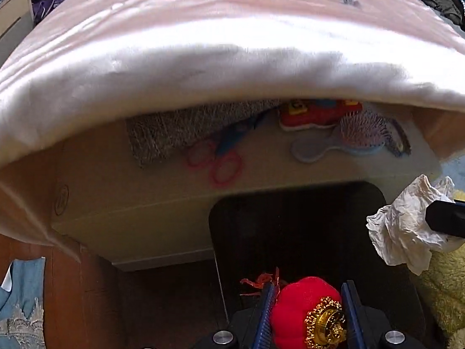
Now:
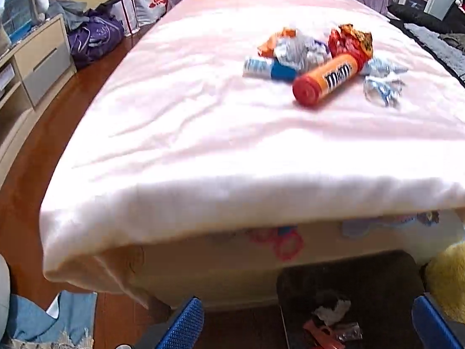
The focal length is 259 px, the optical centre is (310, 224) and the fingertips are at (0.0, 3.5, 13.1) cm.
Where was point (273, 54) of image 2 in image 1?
out of view
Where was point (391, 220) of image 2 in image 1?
[352, 142]
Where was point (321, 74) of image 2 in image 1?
out of view
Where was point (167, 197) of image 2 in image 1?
[57, 84]
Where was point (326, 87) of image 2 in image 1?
out of view
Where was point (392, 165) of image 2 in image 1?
[343, 44]
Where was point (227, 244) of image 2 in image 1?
[160, 173]
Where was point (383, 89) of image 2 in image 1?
out of view
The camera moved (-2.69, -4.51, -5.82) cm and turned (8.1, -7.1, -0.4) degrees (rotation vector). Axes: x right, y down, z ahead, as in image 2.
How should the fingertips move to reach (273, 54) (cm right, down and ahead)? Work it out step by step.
Match in image 1: out of view, so can't triangulate
Depth ≈ 21.6 cm
Right of the camera ≈ -3.6 cm
Down from the camera ≈ -16.9 cm
Offset = (right, down, depth) - fingertips = (-3.6, -16.9, 21.6) - (0.0, 3.5, 13.1) = (-3.6, -20.4, 8.5) cm
If I closed now, would that point be between the fingertips? no
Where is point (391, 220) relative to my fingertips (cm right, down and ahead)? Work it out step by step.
Match in image 1: (352, 142)
Lens distortion: small
With the camera's turn undone = (352, 142) rotated by (-8.1, 7.1, 0.4) degrees = (384, 180)
Parallax in y = 180 - 220 = -40 px
Pixels from centre = 180 - 224 = -44 px
Depth = (focal length × move down - pixels from centre × move ahead) / parallax = (259 × (-4.51) - (-44) × (-5.82)) / (-40) = (-1168.09 - 256.08) / (-40) = -1424.17 / (-40) = 35.6 cm
Right of the camera ≈ 11.5 cm
Down from the camera ≈ -0.5 cm
Offset = (right, down, depth) - fingertips = (11.5, -0.5, 35.6) - (0.0, 3.5, 13.1) = (11.5, -4.0, 22.5) cm
If I closed now, would that point be between the fingertips? no
